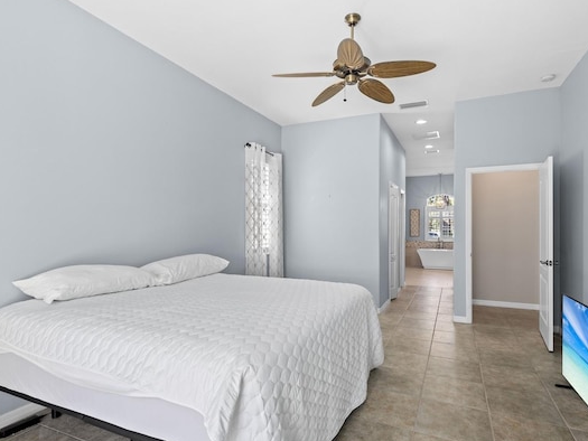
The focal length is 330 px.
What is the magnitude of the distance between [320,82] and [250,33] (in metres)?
1.12

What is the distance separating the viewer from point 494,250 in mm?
5196

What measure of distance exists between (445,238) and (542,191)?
23.8 ft

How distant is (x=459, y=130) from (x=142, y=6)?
12.4ft

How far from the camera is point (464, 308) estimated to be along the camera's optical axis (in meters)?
4.22

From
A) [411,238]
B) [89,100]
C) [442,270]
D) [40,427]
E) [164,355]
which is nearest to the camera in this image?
[164,355]

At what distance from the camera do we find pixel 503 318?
4.39 m

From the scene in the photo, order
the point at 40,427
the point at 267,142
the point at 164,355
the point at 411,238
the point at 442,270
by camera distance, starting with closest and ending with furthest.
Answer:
the point at 164,355
the point at 40,427
the point at 267,142
the point at 442,270
the point at 411,238

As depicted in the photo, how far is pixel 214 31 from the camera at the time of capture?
2873mm

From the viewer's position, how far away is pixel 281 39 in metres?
2.93

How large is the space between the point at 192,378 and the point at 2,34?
247 cm

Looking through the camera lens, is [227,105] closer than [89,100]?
No

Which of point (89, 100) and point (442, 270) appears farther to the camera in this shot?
point (442, 270)

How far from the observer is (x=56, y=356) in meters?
1.67

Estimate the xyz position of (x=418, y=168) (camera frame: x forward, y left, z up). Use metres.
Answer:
(9.28, -3.55, 1.47)

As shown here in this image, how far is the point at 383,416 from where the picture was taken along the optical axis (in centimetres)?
215

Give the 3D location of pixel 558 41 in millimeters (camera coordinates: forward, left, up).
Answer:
(2859, -2342, 1578)

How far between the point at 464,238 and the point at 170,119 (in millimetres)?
3782

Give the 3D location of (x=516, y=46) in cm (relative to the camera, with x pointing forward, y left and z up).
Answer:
(295, -203, 158)

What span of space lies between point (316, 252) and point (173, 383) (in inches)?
150

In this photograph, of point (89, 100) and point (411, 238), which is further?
point (411, 238)

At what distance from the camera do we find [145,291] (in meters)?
2.52

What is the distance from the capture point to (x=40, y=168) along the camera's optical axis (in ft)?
7.72
